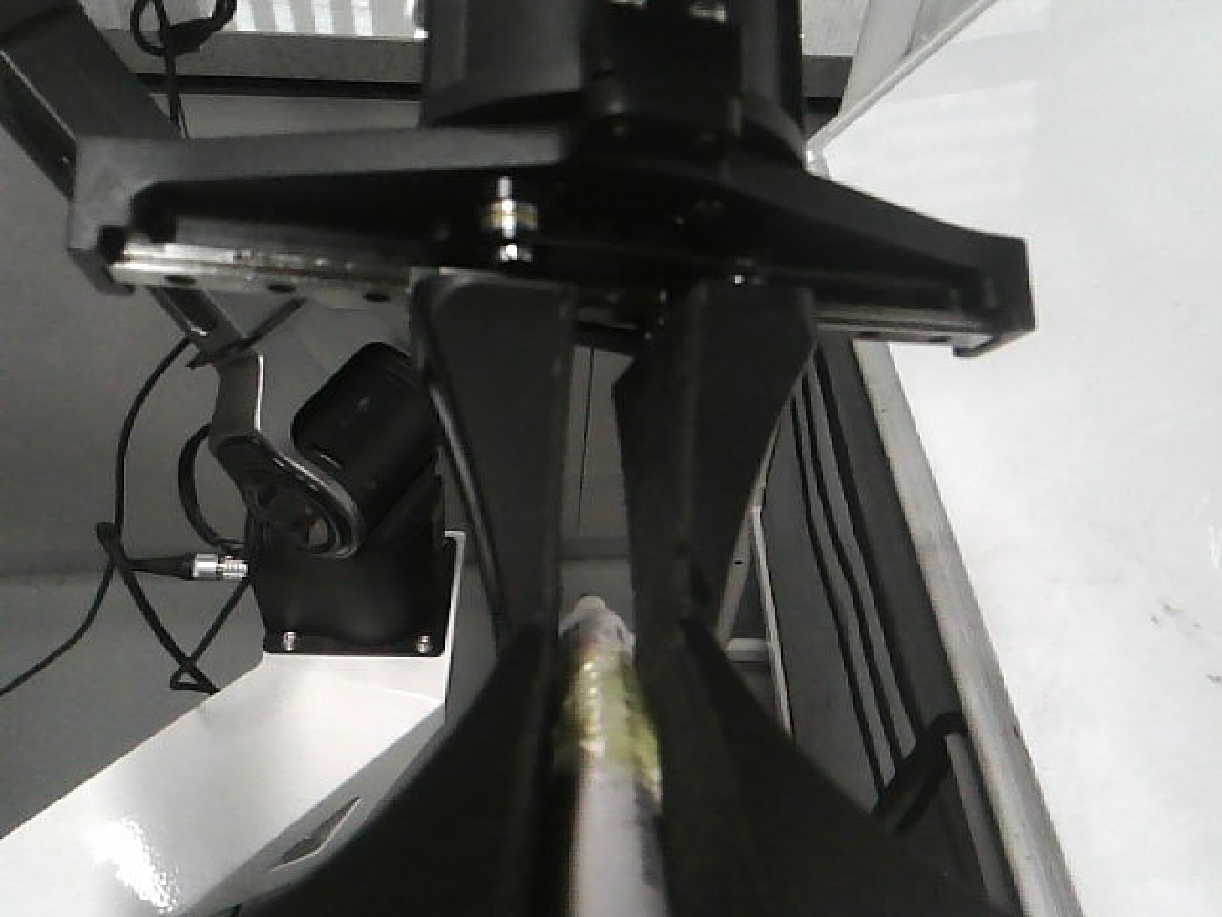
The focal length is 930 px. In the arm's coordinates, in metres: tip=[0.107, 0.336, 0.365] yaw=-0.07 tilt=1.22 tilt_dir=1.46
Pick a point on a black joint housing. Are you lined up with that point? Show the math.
Black joint housing: at (354, 505)
Spot straight below the gripper: (624, 692)
Error right in the picture ≈ -0.092 m
Error up in the picture ≈ 0.215 m
Picture right, in the arm's axes = (cos(yaw), sin(yaw)) = (cos(-0.07), sin(-0.07)) = (0.998, -0.070)
Picture up, in the arm's axes = (-sin(yaw), cos(yaw)) = (0.070, 0.998)
Move = error right × picture right + error up × picture up = -0.092 × (0.998, -0.070) + 0.215 × (0.070, 0.998) = (-0.077, 0.221) m
Goal = tip + move = (0.107, 0.336) + (-0.077, 0.221) = (0.030, 0.557) m
Distance to move = √((-0.077)² + 0.221²) = 0.234 m
Lined up (within 0.02 m)? 0.234 ≥ 0.02, so no
